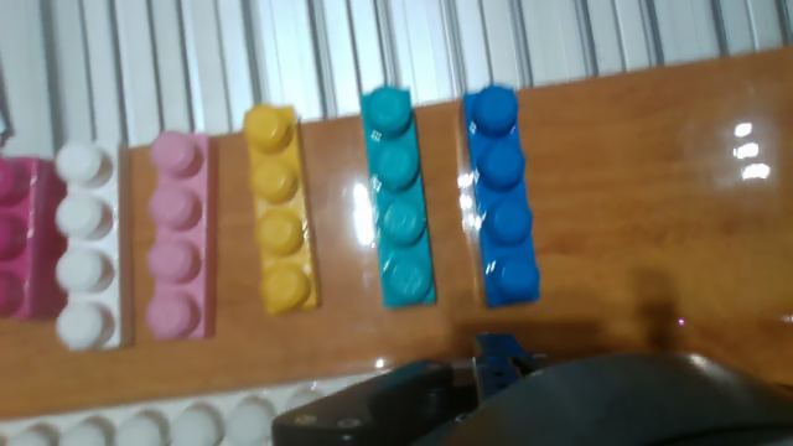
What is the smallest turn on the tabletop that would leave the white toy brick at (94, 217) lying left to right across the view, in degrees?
about 88 degrees
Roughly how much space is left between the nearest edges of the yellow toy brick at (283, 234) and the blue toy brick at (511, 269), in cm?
about 10 cm
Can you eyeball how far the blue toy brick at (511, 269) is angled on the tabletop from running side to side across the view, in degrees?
about 84 degrees
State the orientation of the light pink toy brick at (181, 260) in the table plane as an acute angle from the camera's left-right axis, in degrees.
about 90 degrees
